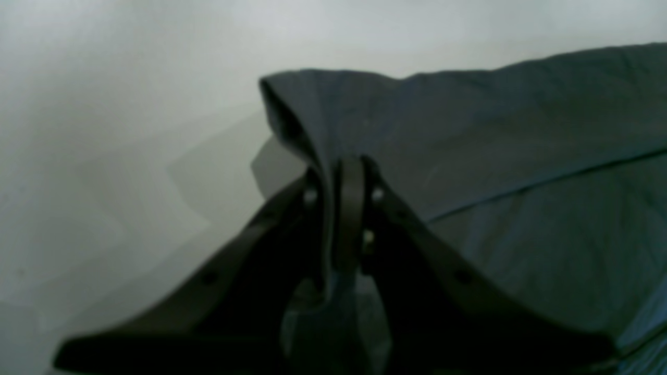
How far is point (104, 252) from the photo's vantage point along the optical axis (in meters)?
0.110

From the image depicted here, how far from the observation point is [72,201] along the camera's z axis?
0.346 feet

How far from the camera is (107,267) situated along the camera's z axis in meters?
0.111

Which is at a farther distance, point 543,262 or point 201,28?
point 543,262

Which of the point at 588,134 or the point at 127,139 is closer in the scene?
the point at 127,139

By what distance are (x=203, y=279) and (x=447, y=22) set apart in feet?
0.519

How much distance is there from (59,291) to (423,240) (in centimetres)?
13.8

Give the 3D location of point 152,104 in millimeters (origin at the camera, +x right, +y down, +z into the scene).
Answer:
(-72, -34, 109)

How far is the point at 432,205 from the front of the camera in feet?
0.449

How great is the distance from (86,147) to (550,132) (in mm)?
218

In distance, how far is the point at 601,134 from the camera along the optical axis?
0.528ft

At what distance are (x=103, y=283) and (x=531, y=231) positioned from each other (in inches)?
8.06

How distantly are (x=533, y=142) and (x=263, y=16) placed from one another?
5.82 inches

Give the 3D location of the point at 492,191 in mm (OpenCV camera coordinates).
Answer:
(78, 0, 144)

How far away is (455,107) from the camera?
13.8 centimetres

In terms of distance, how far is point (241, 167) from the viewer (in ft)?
0.392

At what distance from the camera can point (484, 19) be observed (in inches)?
5.88

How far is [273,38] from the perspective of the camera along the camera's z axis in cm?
11.9

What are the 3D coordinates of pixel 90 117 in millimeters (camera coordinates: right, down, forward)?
(-93, -27, 104)

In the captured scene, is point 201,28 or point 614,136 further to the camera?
point 614,136

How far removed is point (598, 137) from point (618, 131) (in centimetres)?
1.4
